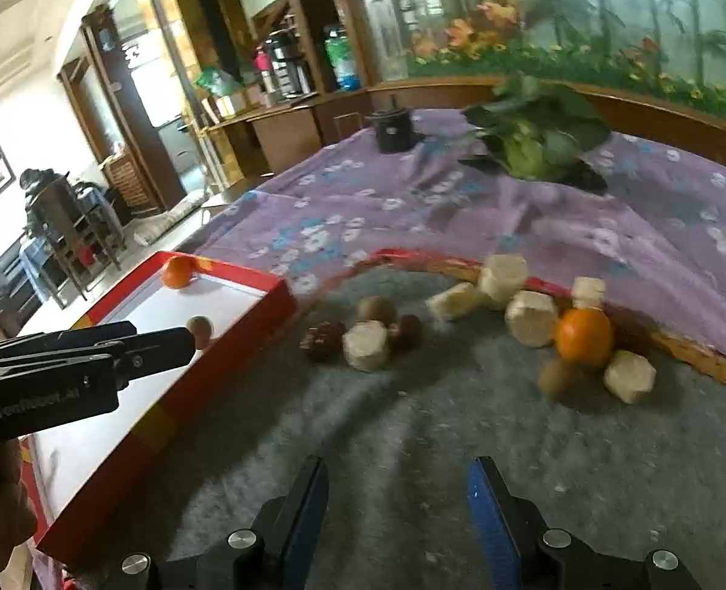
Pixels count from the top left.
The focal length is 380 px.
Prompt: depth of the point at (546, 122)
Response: 31.6 cm

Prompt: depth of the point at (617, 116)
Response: 87.3 cm

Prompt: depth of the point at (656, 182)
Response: 33.5 cm

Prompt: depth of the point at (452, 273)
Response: 25.5 cm

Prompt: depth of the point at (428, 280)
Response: 25.7 cm

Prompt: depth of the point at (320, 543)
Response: 14.1 cm

